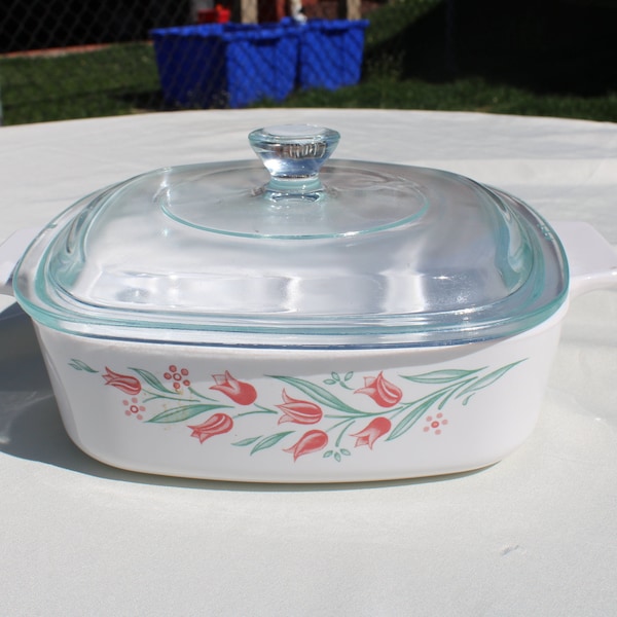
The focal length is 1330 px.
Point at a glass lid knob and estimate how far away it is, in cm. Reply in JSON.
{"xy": [294, 157], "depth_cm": 53.4}
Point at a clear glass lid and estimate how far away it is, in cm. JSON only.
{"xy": [295, 253], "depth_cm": 48.6}
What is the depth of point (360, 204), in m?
0.528
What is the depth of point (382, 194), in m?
0.540
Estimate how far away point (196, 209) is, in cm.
52.2
